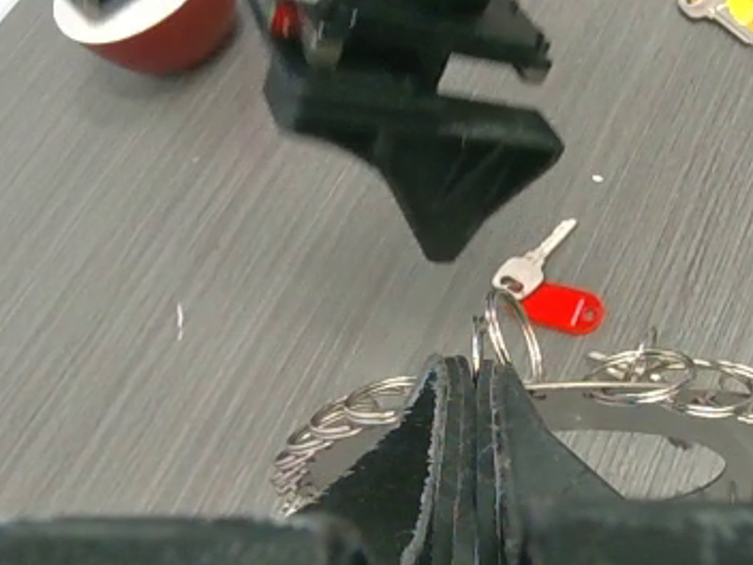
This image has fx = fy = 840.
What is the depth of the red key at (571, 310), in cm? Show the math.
True size ≈ 3.8 cm
Endpoints: (525, 299), (602, 318)
Size in pixels = √((602 − 525)² + (318 − 299)²) = 79 px
Depth = focal length × true size ÷ size in pixels = 840 × 3.8 ÷ 79 = 40.4 cm
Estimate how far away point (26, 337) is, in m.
0.484
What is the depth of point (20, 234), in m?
0.525
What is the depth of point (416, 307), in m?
0.424
